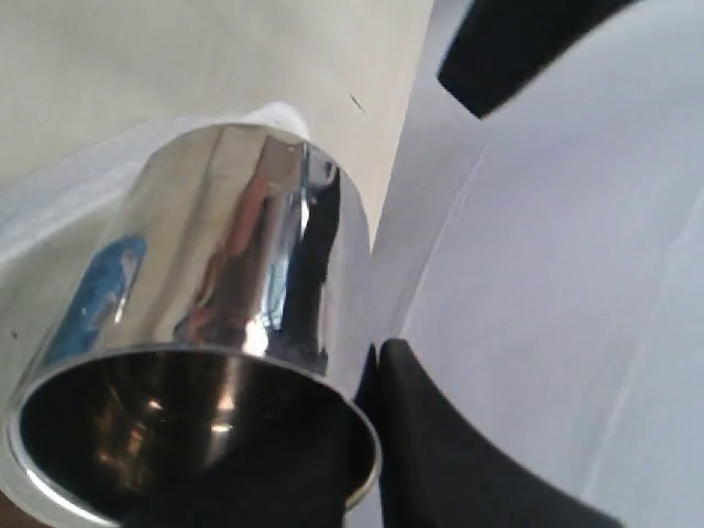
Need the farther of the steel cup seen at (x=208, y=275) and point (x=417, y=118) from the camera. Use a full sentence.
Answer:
Measured from the camera, the farther of the steel cup seen at (x=208, y=275) and point (x=417, y=118) is point (x=417, y=118).
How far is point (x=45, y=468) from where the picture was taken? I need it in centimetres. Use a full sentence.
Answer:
The camera is separated from point (x=45, y=468) by 10.5 centimeters.
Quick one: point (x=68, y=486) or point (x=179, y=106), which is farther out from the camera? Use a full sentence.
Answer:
Ranking point (x=179, y=106) and point (x=68, y=486) by depth, the farther comes out as point (x=179, y=106).
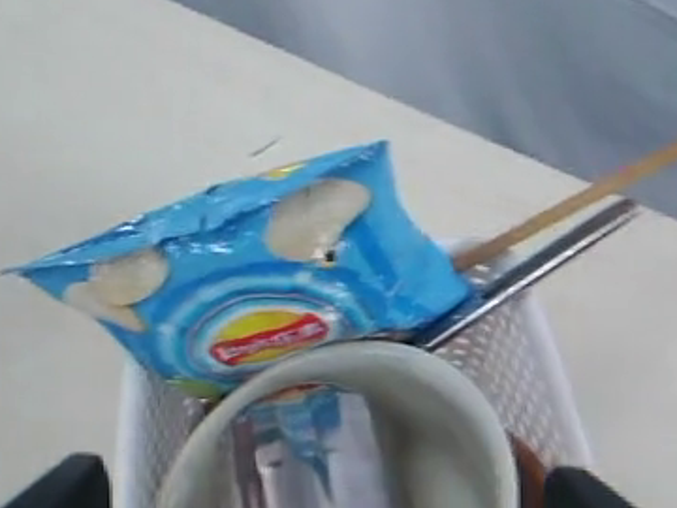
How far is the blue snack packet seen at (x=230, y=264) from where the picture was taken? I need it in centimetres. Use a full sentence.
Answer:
The camera is separated from the blue snack packet seen at (x=230, y=264) by 28.4 centimeters.
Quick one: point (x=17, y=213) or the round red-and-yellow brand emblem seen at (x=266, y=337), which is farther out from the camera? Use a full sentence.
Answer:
Ranking the round red-and-yellow brand emblem seen at (x=266, y=337) and point (x=17, y=213) by depth, the farther comes out as point (x=17, y=213).
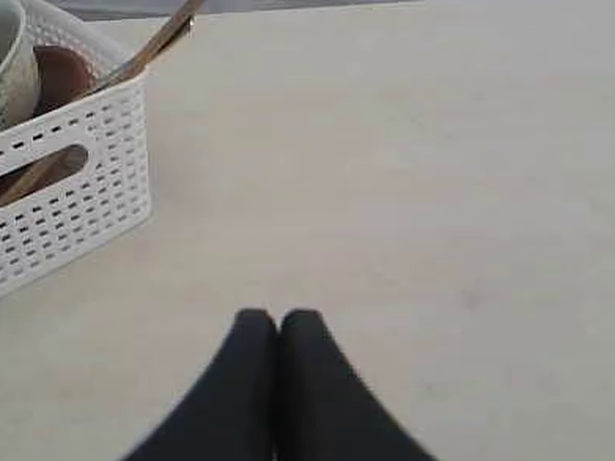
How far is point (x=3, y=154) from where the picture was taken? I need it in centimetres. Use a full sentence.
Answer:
The camera is separated from point (x=3, y=154) by 34.4 centimeters.
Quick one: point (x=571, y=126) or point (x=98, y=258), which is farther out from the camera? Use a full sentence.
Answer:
Ranking point (x=98, y=258) and point (x=571, y=126) by depth, the farther comes out as point (x=571, y=126).
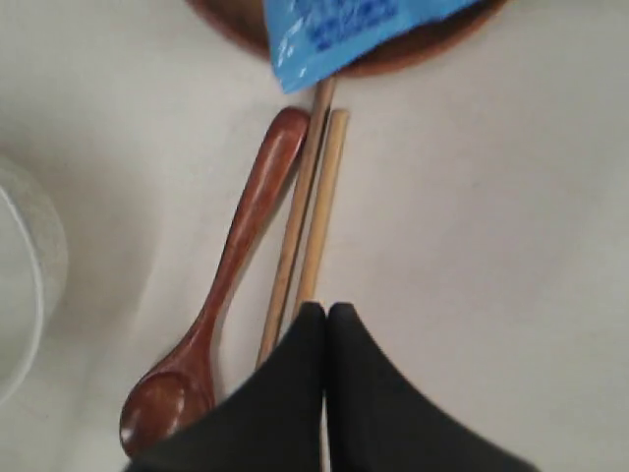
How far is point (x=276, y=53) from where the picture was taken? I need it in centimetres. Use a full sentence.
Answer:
The camera is separated from point (x=276, y=53) by 15.2 centimeters.
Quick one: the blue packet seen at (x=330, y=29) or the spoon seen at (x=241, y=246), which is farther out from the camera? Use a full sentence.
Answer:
Ranking the spoon seen at (x=241, y=246) and the blue packet seen at (x=330, y=29) by depth, the farther comes out as the spoon.
